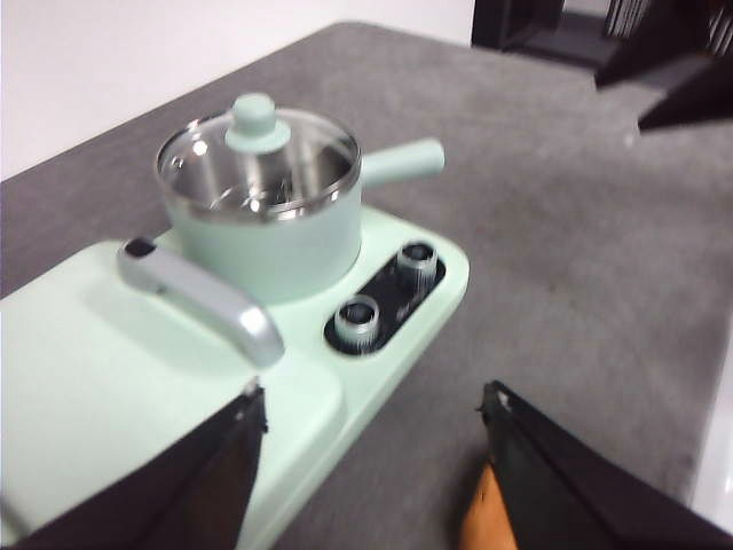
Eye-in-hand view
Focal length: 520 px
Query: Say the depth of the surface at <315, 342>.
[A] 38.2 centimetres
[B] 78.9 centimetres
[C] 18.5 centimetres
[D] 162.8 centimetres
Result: [A]
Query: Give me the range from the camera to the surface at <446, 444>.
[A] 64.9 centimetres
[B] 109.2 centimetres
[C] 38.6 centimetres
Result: [C]
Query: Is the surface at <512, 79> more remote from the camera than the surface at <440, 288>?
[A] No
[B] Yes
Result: [B]
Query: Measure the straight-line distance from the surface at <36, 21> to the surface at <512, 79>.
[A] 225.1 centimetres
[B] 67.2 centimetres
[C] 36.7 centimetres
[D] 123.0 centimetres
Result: [B]
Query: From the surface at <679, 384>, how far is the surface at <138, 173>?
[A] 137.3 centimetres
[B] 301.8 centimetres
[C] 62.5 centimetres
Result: [C]
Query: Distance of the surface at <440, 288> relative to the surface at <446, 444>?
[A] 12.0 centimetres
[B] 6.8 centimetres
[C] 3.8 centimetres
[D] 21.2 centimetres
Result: [A]
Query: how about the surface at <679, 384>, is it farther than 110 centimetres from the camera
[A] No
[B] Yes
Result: [A]
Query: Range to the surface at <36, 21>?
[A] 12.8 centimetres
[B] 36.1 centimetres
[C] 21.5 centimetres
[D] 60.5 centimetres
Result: [D]
